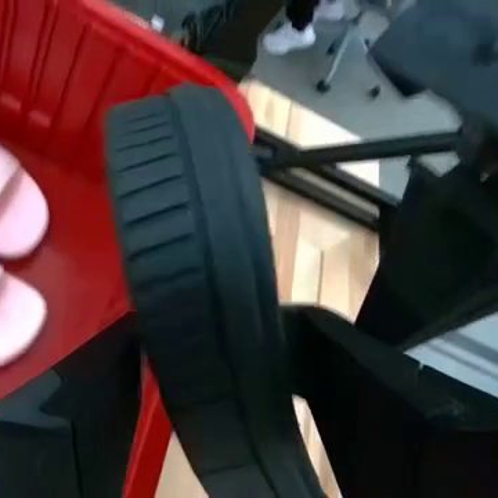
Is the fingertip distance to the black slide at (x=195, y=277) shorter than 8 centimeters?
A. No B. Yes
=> B
